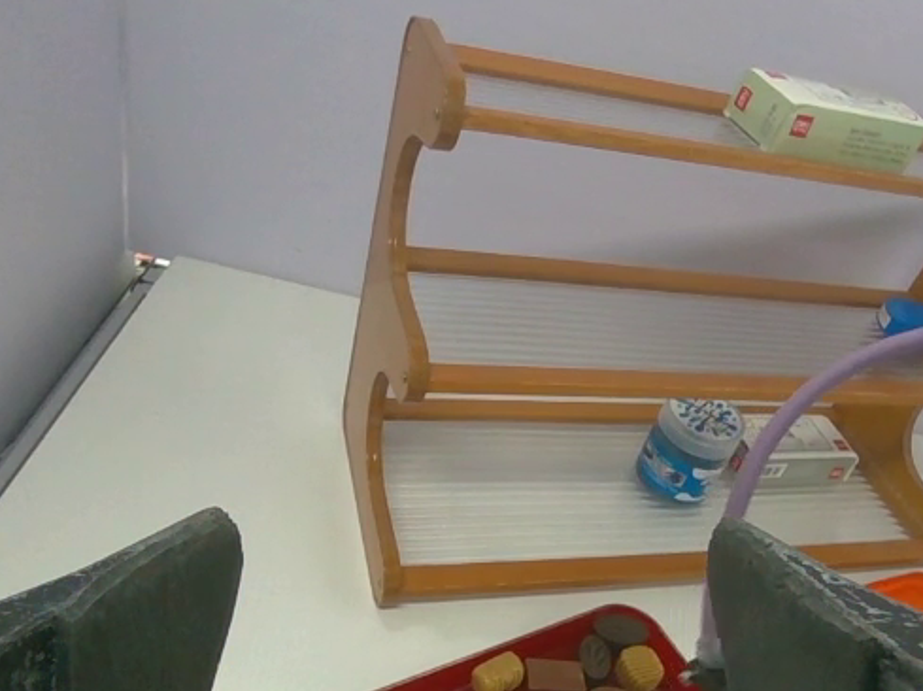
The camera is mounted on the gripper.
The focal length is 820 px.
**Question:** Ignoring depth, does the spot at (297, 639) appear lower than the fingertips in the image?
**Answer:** yes

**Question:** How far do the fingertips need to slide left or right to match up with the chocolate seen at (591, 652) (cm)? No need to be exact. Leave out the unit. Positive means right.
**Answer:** 6

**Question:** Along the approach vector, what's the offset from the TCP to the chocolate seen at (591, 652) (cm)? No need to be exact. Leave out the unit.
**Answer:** 14

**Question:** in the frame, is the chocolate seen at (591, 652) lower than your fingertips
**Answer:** yes

